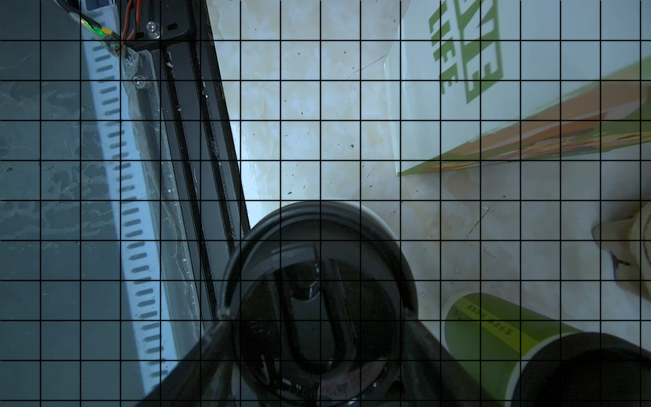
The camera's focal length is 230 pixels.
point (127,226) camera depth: 23.2 centimeters.
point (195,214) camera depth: 23.4 centimeters.
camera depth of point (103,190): 23.4 centimeters.
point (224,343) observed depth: 7.2 centimeters.
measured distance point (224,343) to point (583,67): 13.2 centimeters.
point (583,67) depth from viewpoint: 6.5 centimeters.
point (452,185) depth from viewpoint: 22.9 centimeters.
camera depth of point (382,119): 23.3 centimeters.
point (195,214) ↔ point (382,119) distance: 21.2 centimeters.
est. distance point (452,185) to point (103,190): 35.6 centimeters.
